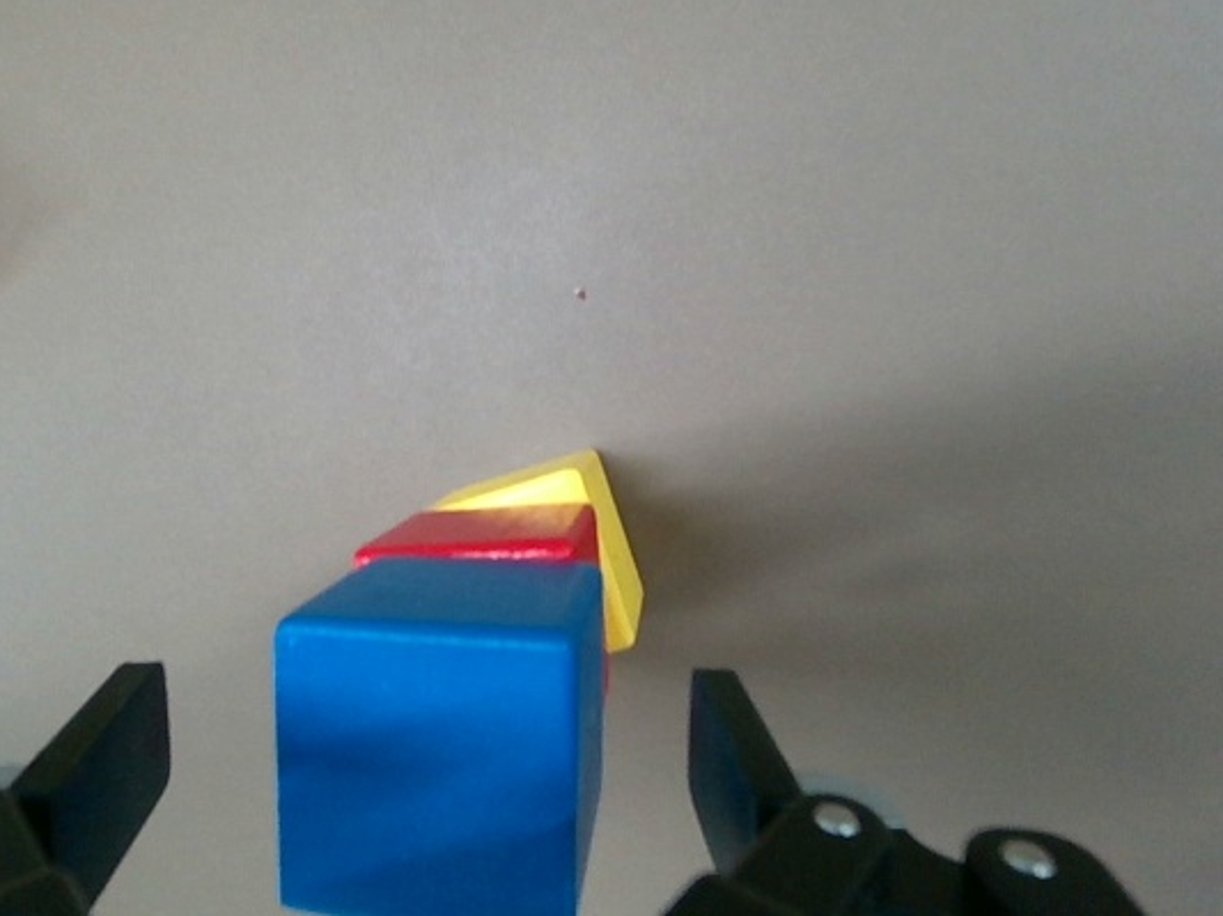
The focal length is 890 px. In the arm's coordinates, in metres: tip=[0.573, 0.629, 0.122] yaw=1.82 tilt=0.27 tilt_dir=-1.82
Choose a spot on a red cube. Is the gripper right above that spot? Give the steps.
Red cube: at (478, 540)
Going straight down, the gripper lands at: (438, 691)
Error right in the picture ≈ 0.001 m
Error up in the picture ≈ 0.023 m
Picture right, in the arm's axes = (cos(yaw), sin(yaw)) = (cos(1.82), sin(1.82)) = (-0.247, 0.969)
Picture up, in the arm's axes = (-sin(yaw), cos(yaw)) = (-0.969, -0.247)
Move = error right × picture right + error up × picture up = 0.001 × (-0.247, 0.969) + 0.023 × (-0.969, -0.247) = (-0.023, -0.005) m
Goal = tip + move = (0.573, 0.629) + (-0.023, -0.005) = (0.550, 0.624) m
Length of the move = √((-0.023)² + (-0.005)²) = 0.024 m
Lined up (within 0.02 m)? 0.024 ≥ 0.02, so no
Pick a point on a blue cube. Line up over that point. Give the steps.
Blue cube: at (439, 756)
Going straight down, the gripper lands at: (438, 691)
Error right in the picture ≈ 0.008 m
Error up in the picture ≈ -0.002 m
Picture right, in the arm's axes = (cos(yaw), sin(yaw)) = (cos(1.82), sin(1.82)) = (-0.247, 0.969)
Picture up, in the arm's axes = (-sin(yaw), cos(yaw)) = (-0.969, -0.247)
Move = error right × picture right + error up × picture up = 0.008 × (-0.247, 0.969) + (-0.002) × (-0.969, -0.247) = (0.000, 0.008) m
Goal = tip + move = (0.573, 0.629) + (0.000, 0.008) = (0.573, 0.637) m
Length of the move = √(0.000² + 0.008²) = 0.008 m
Lined up before moving (within 0.02 m)? 0.008 < 0.02, so yes
